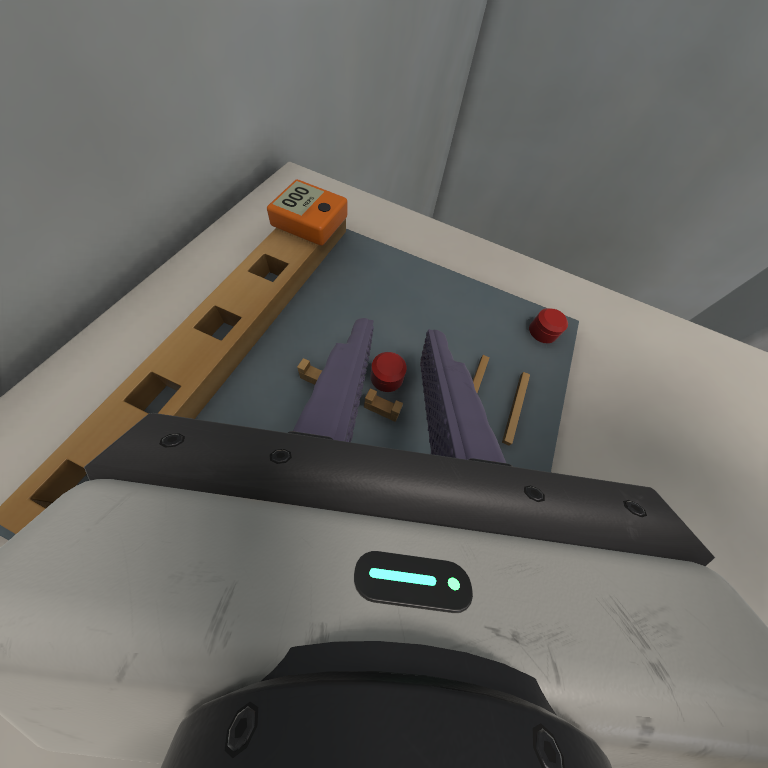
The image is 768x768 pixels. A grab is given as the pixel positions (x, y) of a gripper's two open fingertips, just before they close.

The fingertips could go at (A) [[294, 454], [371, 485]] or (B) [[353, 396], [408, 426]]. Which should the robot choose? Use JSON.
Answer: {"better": "B", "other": "misses"}

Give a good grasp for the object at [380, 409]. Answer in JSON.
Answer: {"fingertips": [[348, 394], [417, 423]]}

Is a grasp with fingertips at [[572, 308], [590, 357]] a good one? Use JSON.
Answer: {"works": false, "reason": "misses"}

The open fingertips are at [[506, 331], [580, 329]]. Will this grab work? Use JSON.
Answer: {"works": true}

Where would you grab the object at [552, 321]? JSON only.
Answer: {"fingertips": [[521, 314], [567, 346]]}

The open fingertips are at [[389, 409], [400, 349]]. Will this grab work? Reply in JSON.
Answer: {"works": false, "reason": "blocked"}

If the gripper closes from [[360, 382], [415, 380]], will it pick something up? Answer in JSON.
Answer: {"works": true}

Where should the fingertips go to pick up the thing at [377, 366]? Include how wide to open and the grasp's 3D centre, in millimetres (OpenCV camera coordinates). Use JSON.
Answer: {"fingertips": [[355, 369], [418, 383]], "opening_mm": 46, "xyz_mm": [2, -5, 230]}

